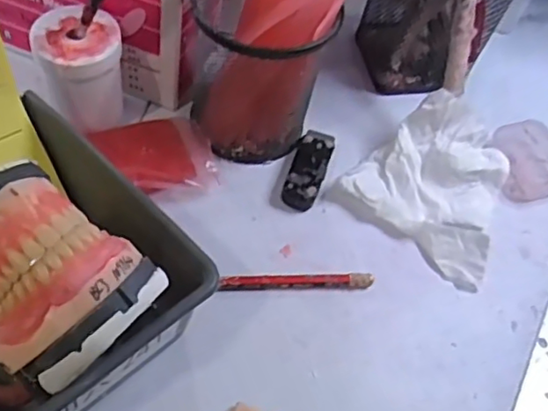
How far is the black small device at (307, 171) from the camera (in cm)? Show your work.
Endpoints: (321, 132), (292, 210)
Real span ≈ 5.6 cm
Span in pixels = √((321 - 292)² + (210 - 132)²) = 83 px
Focal length ≈ 600 px
Distance = focal length · real span / span in pixels = 600 · 5.6 / 83 = 40.5 cm
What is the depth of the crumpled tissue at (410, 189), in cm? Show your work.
Endpoints: (339, 177), (482, 283)
Real span ≈ 11.7 cm
Span in pixels = √((482 - 339)² + (283 - 177)²) = 178 px
Distance = focal length · real span / span in pixels = 600 · 11.7 / 178 = 39.4 cm
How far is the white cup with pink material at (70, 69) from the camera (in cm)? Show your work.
Endpoints: (80, 5), (80, 132)
Real span ≈ 8.4 cm
Span in pixels = 132 - 5 = 127 px
Distance = focal length · real span / span in pixels = 600 · 8.4 / 127 = 39.7 cm
